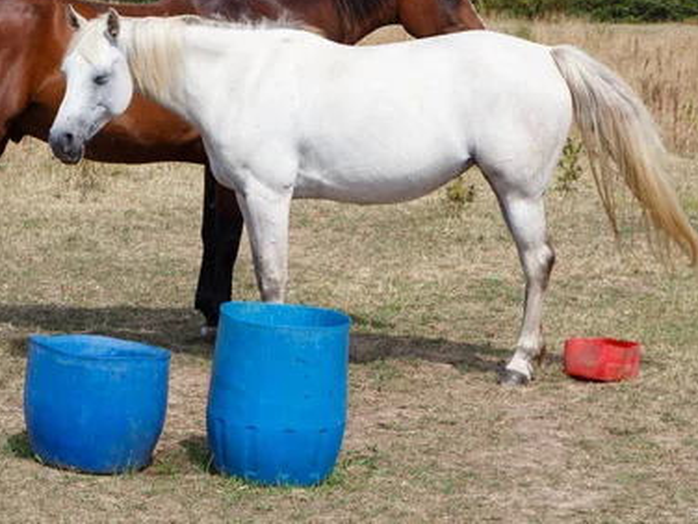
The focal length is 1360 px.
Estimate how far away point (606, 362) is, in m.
6.465
